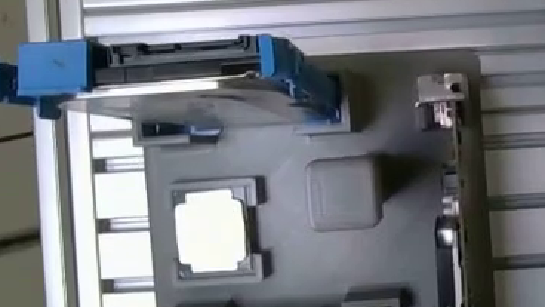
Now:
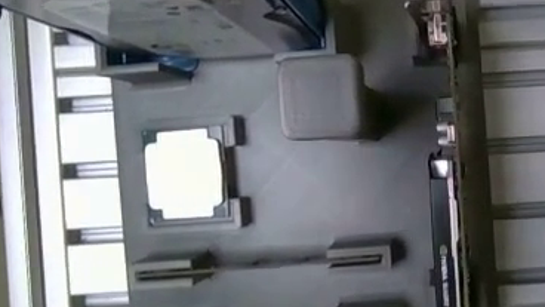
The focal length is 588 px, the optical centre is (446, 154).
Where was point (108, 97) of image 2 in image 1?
[140, 157]
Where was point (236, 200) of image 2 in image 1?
[258, 255]
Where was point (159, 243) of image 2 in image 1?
[187, 294]
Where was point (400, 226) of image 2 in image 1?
[408, 276]
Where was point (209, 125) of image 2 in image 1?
[233, 186]
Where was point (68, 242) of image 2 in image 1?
[103, 291]
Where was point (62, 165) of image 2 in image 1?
[97, 220]
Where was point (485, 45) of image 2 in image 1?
[485, 109]
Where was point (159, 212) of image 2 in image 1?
[187, 267]
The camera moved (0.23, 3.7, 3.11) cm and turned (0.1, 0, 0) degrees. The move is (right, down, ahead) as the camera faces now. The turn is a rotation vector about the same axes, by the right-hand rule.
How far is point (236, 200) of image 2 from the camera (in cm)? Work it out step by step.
In image 1: (258, 255)
Lens distortion: small
Without the rotation = (258, 255) rotated by (-0.1, 0, 0) degrees = (258, 256)
Disparity in y = 256 − 200 = 56 px
Pixels from centre = 256 − 154 = 102 px
Depth = (focal length × move down − pixels from centre × move ahead) / disparity = (588 × 3.7 − 102 × 3.11) / 56 = (2175.6 − 317.22) / 56 = 1858.38 / 56 = 33.2 cm
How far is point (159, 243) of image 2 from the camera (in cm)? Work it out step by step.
In image 1: (187, 294)
Lens distortion: small
Without the rotation = (187, 294) rotated by (-0.1, 0, 0) degrees = (187, 295)
Disparity in y = 295 − 243 = 52 px
Pixels from centre = 295 − 154 = 141 px
Depth = (focal length × move down − pixels from centre × move ahead) / disparity = (588 × 3.7 − 141 × 3.11) / 52 = (2175.6 − 438.51) / 52 = 1737.09 / 52 = 33.4 cm
